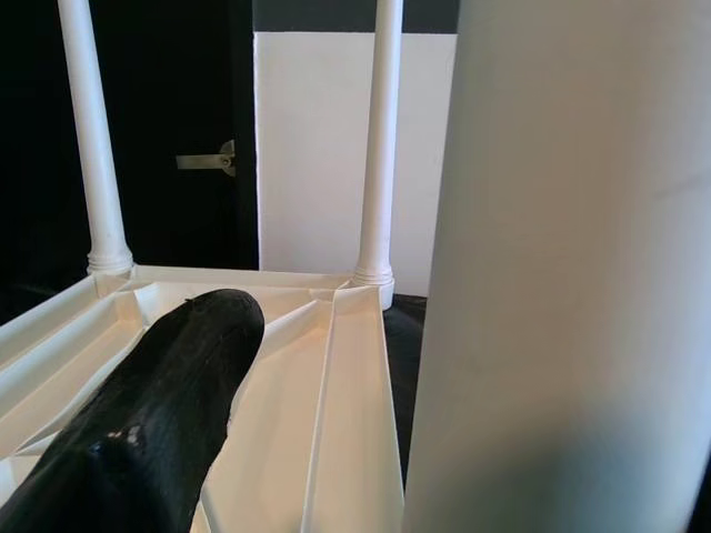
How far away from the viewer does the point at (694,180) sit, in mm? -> Somewhere near 63 millimeters.
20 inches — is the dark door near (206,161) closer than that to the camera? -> No
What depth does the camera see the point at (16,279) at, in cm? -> Roughly 82.4 centimeters from the viewpoint.
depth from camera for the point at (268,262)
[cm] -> The point at (268,262) sits about 69.0 centimeters away.
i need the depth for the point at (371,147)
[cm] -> About 52.6 centimeters from the camera.
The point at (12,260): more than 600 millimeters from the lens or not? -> Yes
